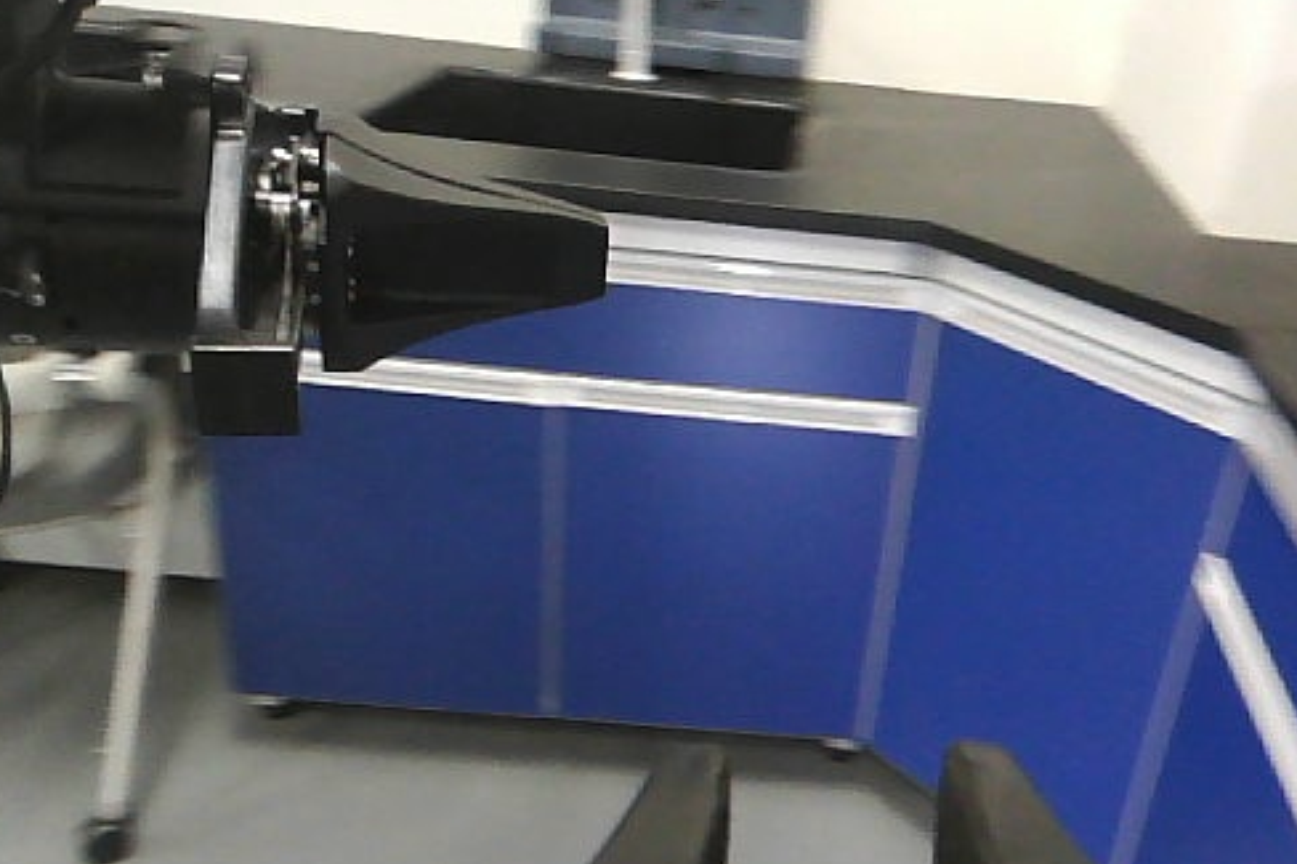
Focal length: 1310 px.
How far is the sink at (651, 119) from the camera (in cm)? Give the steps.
Physical size: about 50.4 cm
Edge pixels: (399, 95), (798, 133)
Size in pixels = sqrt((798 - 399)^2 + (133 - 95)^2) = 401 px
Distance = focal length * physical size / size in pixels = 1310 * 50.4 / 401 = 164.6 cm
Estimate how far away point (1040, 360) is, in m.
1.28
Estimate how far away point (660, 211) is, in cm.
134.0
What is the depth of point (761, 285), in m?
1.38
